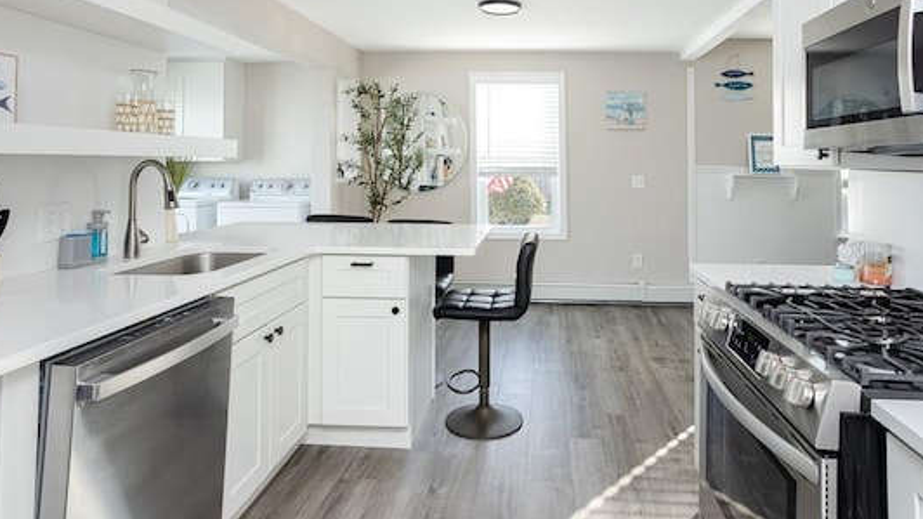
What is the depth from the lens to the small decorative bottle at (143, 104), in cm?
244.3
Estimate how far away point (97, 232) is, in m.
2.387
